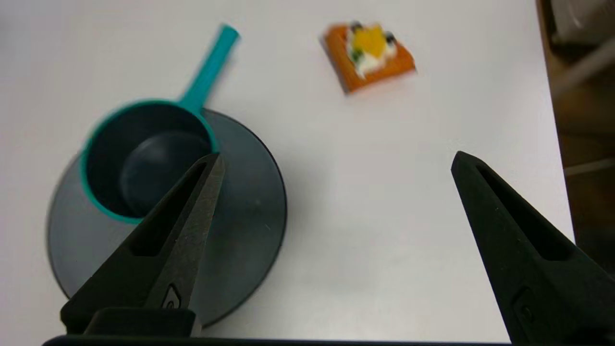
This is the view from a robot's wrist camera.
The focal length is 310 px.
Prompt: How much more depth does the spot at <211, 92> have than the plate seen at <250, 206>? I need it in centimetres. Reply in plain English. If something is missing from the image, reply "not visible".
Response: Approximately 5.5 cm.

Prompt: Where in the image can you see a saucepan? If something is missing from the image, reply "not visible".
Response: <144, 163>

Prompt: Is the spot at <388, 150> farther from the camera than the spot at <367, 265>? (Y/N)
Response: Y

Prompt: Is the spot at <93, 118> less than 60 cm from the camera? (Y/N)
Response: Y

